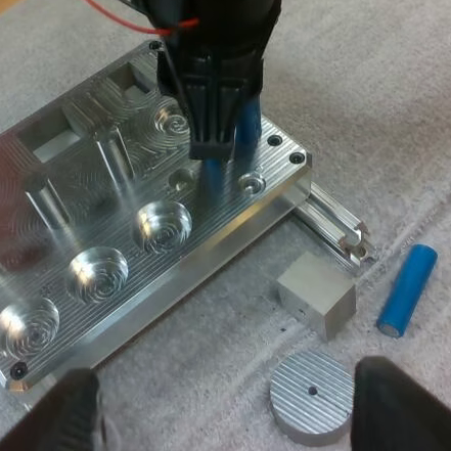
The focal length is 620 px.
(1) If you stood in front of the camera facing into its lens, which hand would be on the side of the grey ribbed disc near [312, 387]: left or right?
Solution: left
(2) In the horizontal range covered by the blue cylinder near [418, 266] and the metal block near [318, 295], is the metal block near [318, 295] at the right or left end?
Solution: left
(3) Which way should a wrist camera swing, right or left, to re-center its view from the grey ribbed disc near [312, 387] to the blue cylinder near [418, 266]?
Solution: right
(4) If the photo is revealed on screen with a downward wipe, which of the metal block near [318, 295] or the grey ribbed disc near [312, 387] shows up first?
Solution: the metal block
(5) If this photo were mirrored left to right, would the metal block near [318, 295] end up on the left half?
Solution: yes
